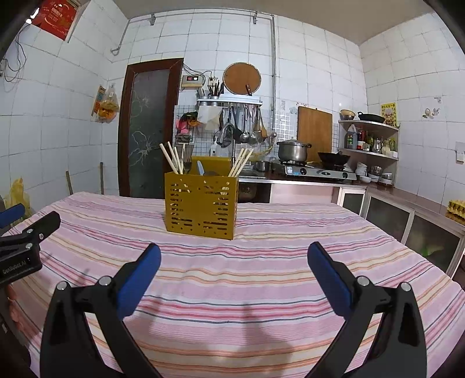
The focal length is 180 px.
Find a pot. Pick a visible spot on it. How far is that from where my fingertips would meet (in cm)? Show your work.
Where the fingertips would meet: pixel (234, 240), depth ≈ 12.9 cm
Pot: pixel (293, 151), depth ≈ 131.0 cm
Ahead = object depth − fingertip depth = 131.0 − 12.9 = 118.1 cm
Right of the fingertips ≈ 47.0 cm
Down from the fingertips ≈ -34.2 cm
Straight-line distance = √(ahead² + right² + down²) = √(118.1² + 47.0² + (-34.2)²) = 131.6 cm
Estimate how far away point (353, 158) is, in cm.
172.3
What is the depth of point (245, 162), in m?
0.417
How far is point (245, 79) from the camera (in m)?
1.503
